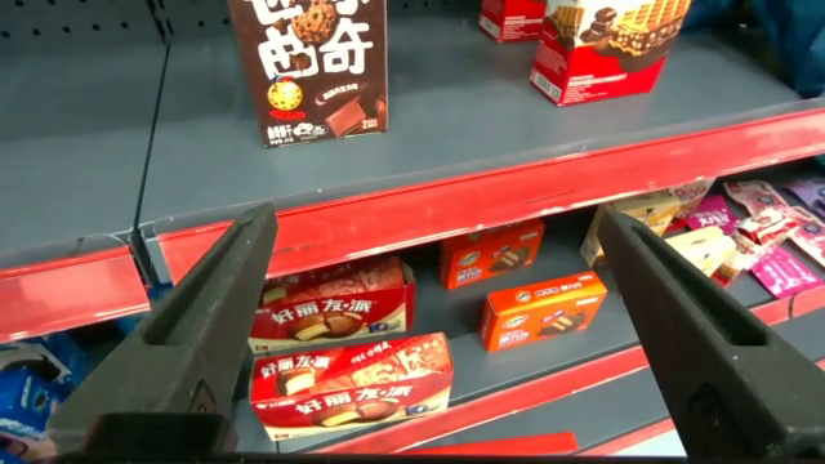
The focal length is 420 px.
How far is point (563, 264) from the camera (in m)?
0.774
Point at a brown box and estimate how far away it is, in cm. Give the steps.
Pixel: (311, 40)
Opposite edges: (246, 73), (385, 71)
Size in pixels = sqrt((385 - 246)**2 + (73 - 71)**2) = 139 px
True size ~ 8.9 cm
Distance = focal length * true size / size in pixels = 420 * 8.9 / 139 = 26.9 cm
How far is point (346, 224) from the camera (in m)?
0.278
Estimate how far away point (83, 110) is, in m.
0.336
